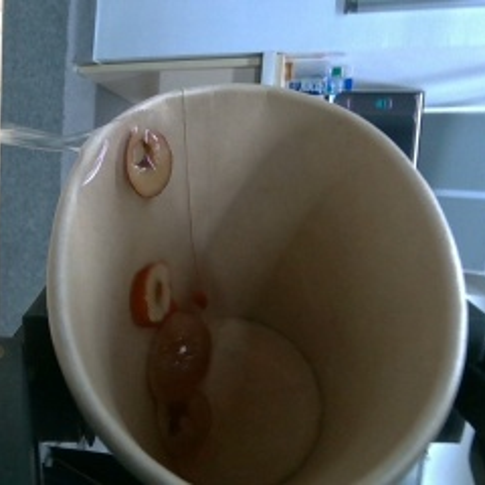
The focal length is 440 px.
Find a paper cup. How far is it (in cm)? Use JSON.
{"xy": [292, 225], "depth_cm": 12.0}
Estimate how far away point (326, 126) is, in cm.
9.6
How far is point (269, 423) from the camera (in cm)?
11.6
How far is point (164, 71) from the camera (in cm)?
151.1
